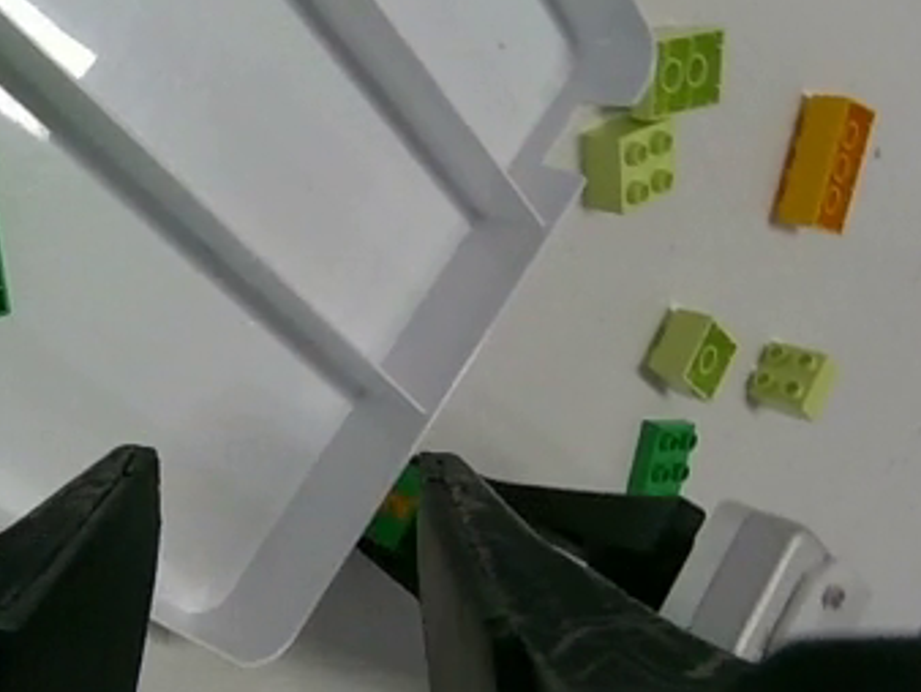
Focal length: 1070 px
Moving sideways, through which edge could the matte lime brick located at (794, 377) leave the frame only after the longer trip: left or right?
left
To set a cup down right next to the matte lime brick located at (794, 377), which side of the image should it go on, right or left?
right
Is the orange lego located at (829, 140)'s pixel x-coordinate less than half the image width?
no
